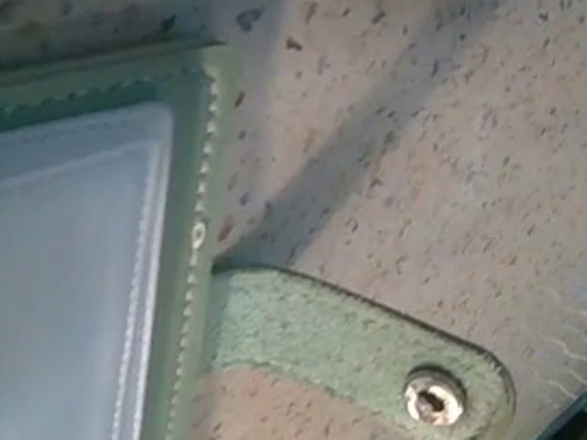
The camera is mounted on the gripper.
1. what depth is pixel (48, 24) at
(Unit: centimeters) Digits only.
9.0
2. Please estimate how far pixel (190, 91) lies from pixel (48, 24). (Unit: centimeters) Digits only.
2.0
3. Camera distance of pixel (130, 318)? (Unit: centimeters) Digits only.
11.1
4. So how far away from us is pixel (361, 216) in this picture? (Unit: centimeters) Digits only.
16.7
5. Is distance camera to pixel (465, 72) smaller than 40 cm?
yes
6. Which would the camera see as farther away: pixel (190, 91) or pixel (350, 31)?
pixel (350, 31)
